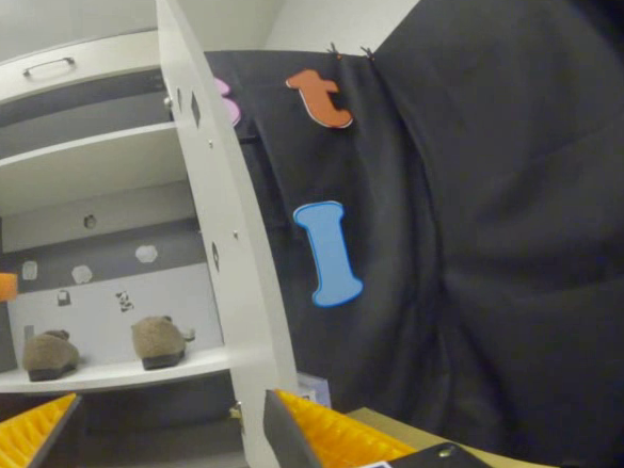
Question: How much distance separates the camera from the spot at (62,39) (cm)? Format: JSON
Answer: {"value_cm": 126.8}

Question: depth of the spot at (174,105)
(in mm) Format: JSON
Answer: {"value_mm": 496}

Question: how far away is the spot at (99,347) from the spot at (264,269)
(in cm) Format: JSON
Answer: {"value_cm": 61.2}

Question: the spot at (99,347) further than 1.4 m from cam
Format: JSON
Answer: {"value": false}

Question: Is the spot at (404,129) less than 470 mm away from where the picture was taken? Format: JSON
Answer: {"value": false}

